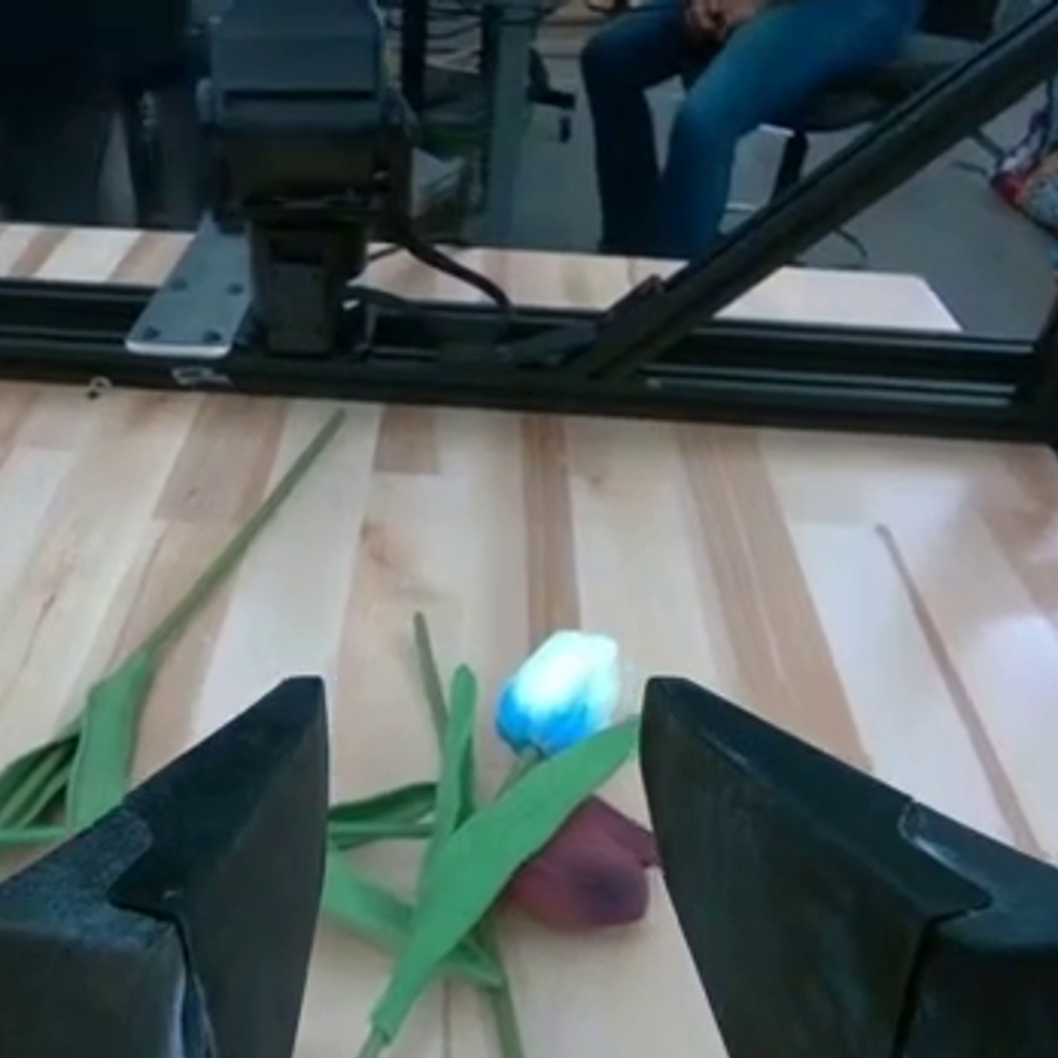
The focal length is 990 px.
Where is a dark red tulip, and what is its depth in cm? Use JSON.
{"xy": [579, 886], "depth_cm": 25.6}
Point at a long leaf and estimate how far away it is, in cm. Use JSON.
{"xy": [484, 852], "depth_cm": 25.0}
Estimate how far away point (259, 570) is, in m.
0.384
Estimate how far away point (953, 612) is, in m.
0.374
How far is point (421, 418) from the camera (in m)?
0.471
